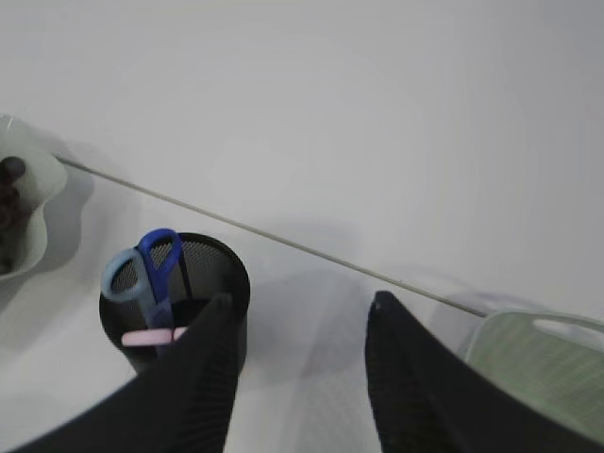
(1) I'm trying to tell which is farther from the camera, pixel (92, 213) or pixel (477, 107). Reply in plain English.
Solution: Of pixel (92, 213) and pixel (477, 107), the one with the larger depth is pixel (477, 107).
(2) Estimate depth: pixel (29, 191). Use cm. Reply in plain English.
Solution: From the viewpoint of this photo, pixel (29, 191) is 37.8 cm away.
(3) What's farther from the viewpoint: pixel (395, 391) or pixel (118, 329)? Reply in plain English.
Solution: Measured from the camera, the farther of pixel (395, 391) and pixel (118, 329) is pixel (118, 329).
(4) Estimate the distance between the camera and pixel (214, 64). Use cm. Reply in plain English.
Solution: Measured from the camera, pixel (214, 64) is 52.9 cm away.
(5) Need depth of pixel (519, 226) from the camera. Use cm. Reply in plain English.
Solution: In camera coordinates, pixel (519, 226) has a depth of 43.5 cm.
(6) If I drew a straight line from pixel (29, 191) to pixel (118, 329), how long would it be (cm)? Reply in plain English.
Solution: In the real scene, pixel (29, 191) and pixel (118, 329) are separated by 19.3 cm, point to point.
